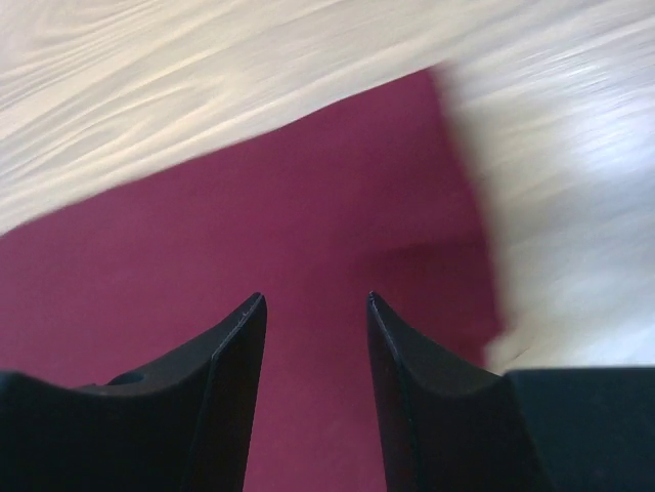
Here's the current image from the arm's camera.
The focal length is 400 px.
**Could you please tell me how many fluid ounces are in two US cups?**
16 US fluid ounces

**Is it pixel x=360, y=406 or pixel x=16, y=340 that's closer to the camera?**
pixel x=360, y=406

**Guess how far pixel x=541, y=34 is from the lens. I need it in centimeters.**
14.0 cm

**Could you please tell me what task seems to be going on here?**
The gripper seems to be reaching down to grasp or fold a maroon cloth lying on a flat surface.

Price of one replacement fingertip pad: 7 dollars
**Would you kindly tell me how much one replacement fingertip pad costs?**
One replacement fingertip pad costs 7 dollars.

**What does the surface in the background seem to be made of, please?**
Wood, or a wood-look material

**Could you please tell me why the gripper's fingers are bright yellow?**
They're actually dark, nearly black.

